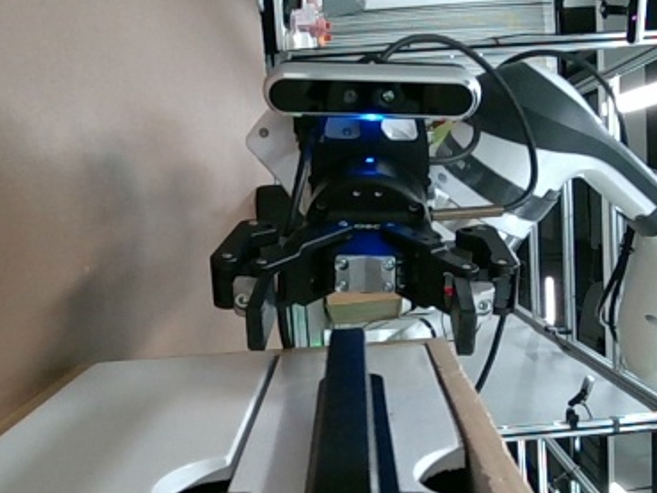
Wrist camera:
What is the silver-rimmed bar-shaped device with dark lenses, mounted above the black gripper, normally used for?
It is a camera used to capture images so the robot can see.
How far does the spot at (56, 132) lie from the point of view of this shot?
39.2 cm.
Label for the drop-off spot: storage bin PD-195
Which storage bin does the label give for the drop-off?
The label gives storage bin PD-195.
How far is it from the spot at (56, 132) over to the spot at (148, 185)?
17.1 cm.
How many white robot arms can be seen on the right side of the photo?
One arm
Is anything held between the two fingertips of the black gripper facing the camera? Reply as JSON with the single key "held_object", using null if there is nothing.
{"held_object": null}
